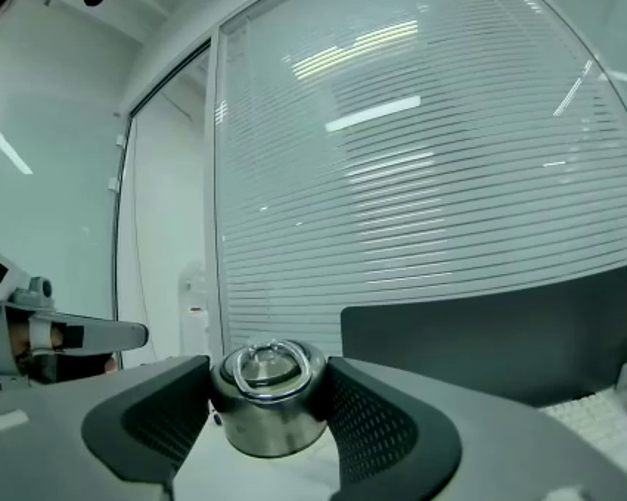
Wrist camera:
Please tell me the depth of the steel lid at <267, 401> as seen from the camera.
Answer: 0.072m
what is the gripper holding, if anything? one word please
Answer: lid
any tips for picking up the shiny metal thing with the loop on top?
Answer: grip it firmly around its sides
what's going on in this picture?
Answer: a gripper with dark textured pads holds a round shiny metal object with a wire loop on top, in a bright room with a glass wall and blinds behind it.
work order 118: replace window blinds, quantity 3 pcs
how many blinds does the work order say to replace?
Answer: 3 pcs
